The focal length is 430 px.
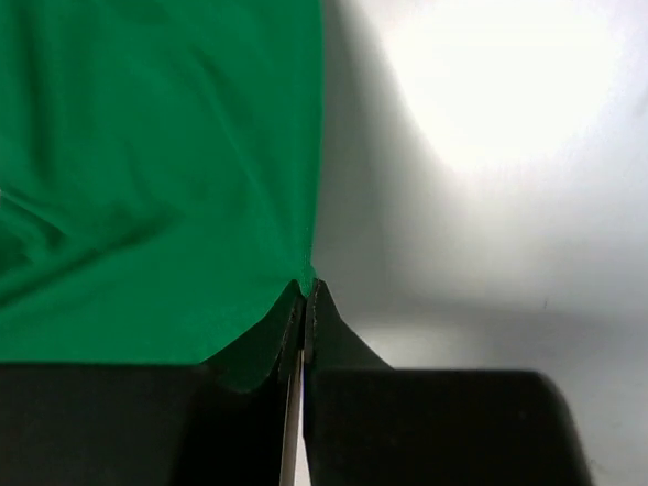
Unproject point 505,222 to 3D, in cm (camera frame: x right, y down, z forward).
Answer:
(8.8, -1.0, 20.8)

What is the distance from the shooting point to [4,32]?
283 mm

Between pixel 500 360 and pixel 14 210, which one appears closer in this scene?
pixel 500 360

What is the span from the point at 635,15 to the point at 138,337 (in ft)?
1.045

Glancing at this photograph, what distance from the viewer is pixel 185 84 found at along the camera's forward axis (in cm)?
25.6

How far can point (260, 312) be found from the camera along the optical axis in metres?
0.263

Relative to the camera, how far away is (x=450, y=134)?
0.212 meters

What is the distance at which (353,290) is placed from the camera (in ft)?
0.821

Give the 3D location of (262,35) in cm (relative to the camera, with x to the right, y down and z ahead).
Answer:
(-3.4, -11.4, 23.6)

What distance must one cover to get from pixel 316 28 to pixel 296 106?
0.042m

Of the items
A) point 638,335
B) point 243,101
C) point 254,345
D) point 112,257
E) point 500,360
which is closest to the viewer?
point 254,345

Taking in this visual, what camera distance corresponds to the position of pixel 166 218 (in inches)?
10.81

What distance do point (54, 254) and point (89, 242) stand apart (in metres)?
0.033

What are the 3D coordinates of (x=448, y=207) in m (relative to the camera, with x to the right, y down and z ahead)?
(0.063, -0.018, 0.219)

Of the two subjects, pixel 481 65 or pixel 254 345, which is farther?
pixel 481 65

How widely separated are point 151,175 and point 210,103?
62mm

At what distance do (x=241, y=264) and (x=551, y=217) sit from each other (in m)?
0.171

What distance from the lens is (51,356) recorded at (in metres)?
0.306

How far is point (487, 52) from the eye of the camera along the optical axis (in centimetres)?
19.9

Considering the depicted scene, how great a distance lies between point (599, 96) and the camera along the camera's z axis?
0.598ft

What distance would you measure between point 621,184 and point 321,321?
0.521 feet

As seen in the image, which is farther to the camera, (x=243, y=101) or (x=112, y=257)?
(x=112, y=257)

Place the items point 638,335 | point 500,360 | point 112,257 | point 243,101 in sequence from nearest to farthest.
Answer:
1. point 638,335
2. point 500,360
3. point 243,101
4. point 112,257
